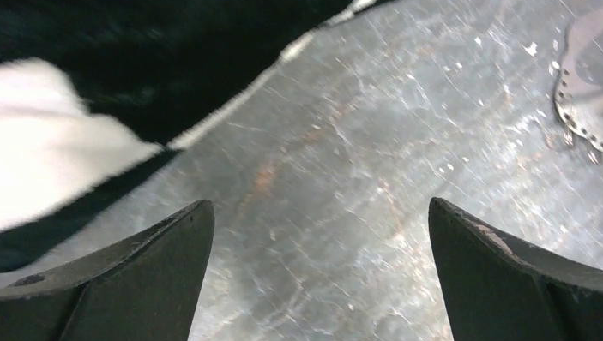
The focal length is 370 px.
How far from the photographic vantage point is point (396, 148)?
0.26 meters

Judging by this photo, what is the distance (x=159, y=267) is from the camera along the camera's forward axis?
0.10 meters

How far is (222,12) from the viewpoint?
0.12 meters

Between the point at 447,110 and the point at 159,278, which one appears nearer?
the point at 159,278

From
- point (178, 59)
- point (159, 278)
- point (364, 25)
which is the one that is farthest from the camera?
point (364, 25)

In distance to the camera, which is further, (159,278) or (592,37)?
(592,37)

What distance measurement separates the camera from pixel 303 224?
251 mm

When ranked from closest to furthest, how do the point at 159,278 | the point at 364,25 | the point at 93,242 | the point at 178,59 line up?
the point at 159,278, the point at 178,59, the point at 93,242, the point at 364,25

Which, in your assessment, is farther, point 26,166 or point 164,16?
point 26,166

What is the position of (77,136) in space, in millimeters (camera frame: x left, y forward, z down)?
(78, 133, -12)

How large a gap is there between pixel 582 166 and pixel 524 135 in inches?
2.18

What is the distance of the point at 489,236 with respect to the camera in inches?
3.89

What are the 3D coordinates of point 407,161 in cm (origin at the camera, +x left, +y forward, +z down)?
(-7.6, 26.1, -0.6)

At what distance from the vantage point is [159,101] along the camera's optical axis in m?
0.14

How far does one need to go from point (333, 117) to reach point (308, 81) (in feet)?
0.10

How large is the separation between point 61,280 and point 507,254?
3.86 inches

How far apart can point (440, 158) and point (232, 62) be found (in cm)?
17.8

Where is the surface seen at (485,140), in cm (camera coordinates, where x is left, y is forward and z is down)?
(-13.7, 26.8, -2.3)

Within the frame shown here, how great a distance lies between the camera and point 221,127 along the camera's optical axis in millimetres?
249

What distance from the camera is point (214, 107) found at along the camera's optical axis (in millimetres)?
161

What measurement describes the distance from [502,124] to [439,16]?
0.10 m

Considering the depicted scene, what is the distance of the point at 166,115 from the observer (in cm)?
14.4

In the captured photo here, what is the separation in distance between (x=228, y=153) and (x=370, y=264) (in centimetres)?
12.2
